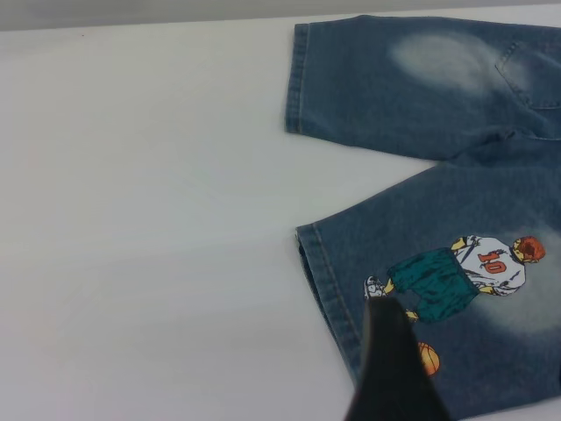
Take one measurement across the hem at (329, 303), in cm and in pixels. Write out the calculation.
Physical span ≈ 2.3 cm
Edges: (319, 308), (343, 298)
Span in the image = √((343 - 319)² + (308 - 298)²) = 26 px
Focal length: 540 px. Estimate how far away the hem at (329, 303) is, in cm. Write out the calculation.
Depth = focal length · physical span / span in the image = 540 · 2.3 / 26 = 47.8 cm
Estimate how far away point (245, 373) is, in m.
0.438
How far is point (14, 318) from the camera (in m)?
0.465
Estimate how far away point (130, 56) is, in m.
0.665
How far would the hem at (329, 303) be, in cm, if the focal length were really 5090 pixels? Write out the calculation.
Depth = focal length · physical span / span in the image = 5090 · 2.3 / 26 = 450.3 cm
